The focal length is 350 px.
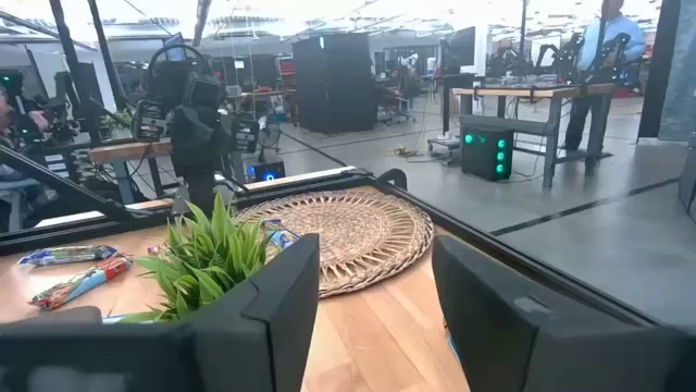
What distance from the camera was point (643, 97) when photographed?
419.3cm

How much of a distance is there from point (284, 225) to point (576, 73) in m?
3.831

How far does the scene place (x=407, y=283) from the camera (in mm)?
431

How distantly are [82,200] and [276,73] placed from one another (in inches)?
193.98

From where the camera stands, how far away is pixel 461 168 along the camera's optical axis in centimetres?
382.4

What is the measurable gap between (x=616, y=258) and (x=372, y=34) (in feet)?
14.269

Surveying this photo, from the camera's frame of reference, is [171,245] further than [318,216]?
No

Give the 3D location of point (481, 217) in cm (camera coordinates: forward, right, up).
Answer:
(271.0, 104.1, -17.4)

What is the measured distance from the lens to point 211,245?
10.12 inches

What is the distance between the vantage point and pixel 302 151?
4857 millimetres

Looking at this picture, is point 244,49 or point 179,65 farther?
point 244,49

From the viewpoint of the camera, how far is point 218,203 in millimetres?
264

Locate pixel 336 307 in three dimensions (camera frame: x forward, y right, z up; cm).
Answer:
(39.6, -1.2, -12.7)

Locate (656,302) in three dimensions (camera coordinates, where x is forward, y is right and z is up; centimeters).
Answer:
(167.0, 149.4, -51.8)

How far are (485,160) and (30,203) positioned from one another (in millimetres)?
3498

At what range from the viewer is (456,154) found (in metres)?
4.253

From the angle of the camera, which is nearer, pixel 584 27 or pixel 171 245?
pixel 171 245

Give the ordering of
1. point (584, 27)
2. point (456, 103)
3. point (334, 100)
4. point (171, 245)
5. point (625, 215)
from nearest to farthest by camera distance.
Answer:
point (171, 245) < point (625, 215) < point (584, 27) < point (456, 103) < point (334, 100)

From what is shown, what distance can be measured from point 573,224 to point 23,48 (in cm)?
535.7

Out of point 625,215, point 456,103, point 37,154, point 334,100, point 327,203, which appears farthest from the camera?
point 334,100

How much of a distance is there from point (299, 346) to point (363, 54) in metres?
5.631

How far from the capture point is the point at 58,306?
0.439 meters

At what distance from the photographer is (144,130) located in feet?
1.634
